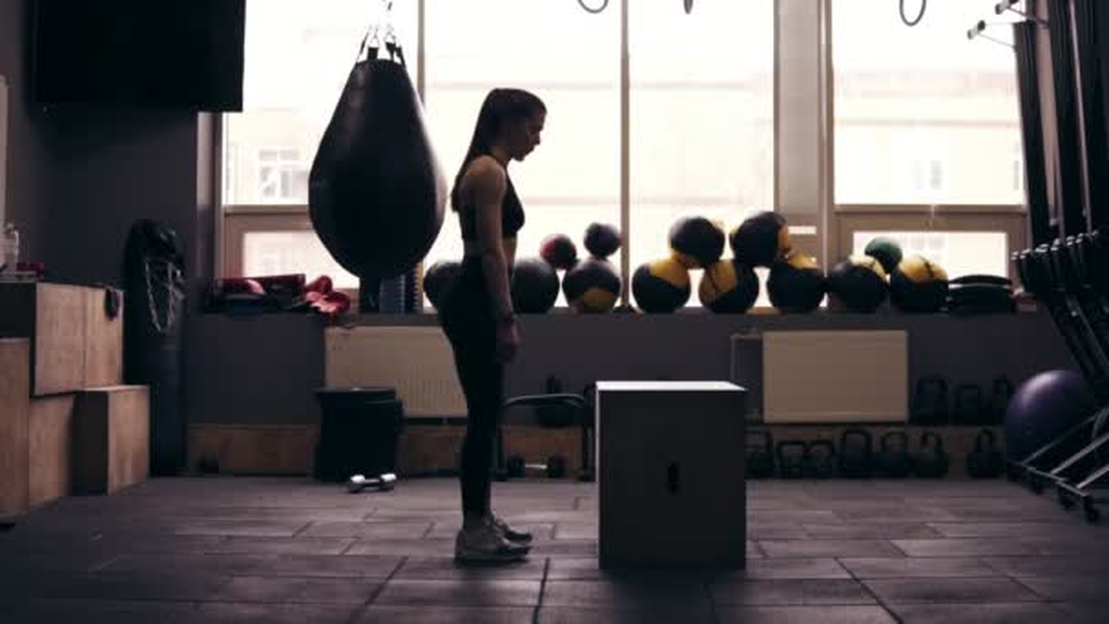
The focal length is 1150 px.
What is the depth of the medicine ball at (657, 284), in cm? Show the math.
Opposite edges: (630, 284), (691, 284)
Actual size: about 31.4 cm
Size in the image = 691 - 630 = 61 px
Distance from the camera = focal length * actual size / size in the image = 1150 * 31.4 / 61 = 592.0 cm
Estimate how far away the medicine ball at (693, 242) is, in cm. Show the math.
Opposite edges: (673, 224), (723, 254)
Actual size: about 29.6 cm
Size in the image = sqrt((723 - 673)^2 + (254 - 224)^2) = 58 px
Distance from the camera = focal length * actual size / size in the image = 1150 * 29.6 / 58 = 586.9 cm
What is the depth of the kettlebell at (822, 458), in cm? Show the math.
Opposite edges: (820, 439), (820, 478)
Actual size: about 19.9 cm
Size in the image = 478 - 439 = 39 px
Distance from the camera = focal length * actual size / size in the image = 1150 * 19.9 / 39 = 586.8 cm
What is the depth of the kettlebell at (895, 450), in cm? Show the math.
Opposite edges: (892, 429), (892, 477)
Actual size: about 24.2 cm
Size in the image = 477 - 429 = 48 px
Distance from the camera = focal length * actual size / size in the image = 1150 * 24.2 / 48 = 579.8 cm
